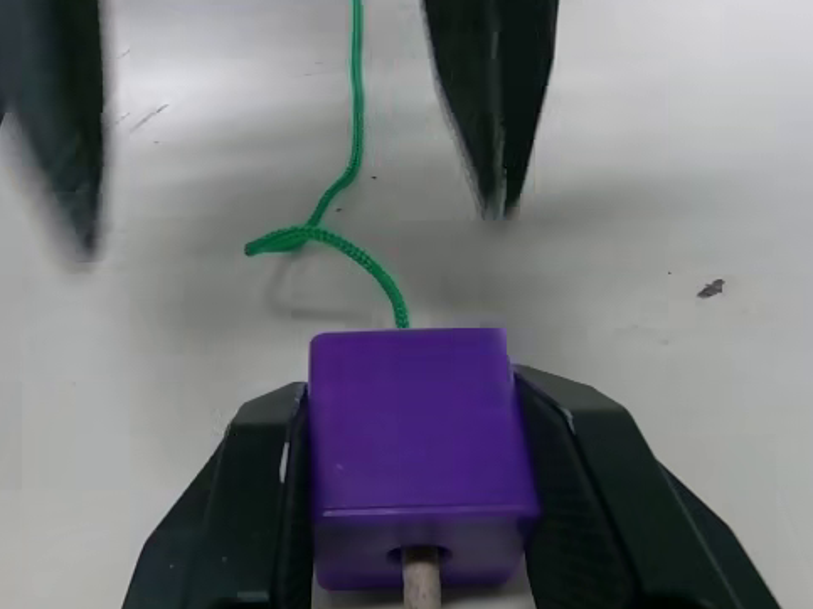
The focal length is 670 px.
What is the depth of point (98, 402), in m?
0.12
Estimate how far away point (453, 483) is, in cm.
8.0
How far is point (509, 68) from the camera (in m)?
0.08
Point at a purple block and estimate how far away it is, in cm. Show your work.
Pixel: (418, 434)
Edge pixels: (312, 462), (526, 454)
Span in the image = sqrt((526 - 312)^2 + (462 - 454)^2) = 214 px
Real span ≈ 2.7 cm
Depth = focal length * real span / span in the image = 670 * 2.7 / 214 = 8.5 cm
